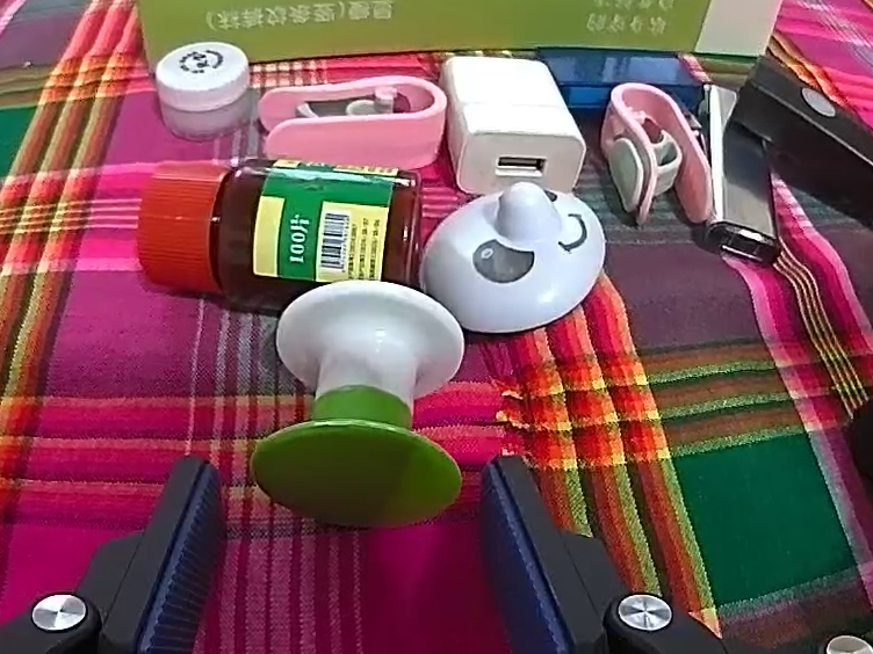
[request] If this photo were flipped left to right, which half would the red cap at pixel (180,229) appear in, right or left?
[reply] right
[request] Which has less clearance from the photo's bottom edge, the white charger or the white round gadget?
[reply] the white round gadget
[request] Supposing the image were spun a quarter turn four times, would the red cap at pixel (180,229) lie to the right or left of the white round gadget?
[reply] left
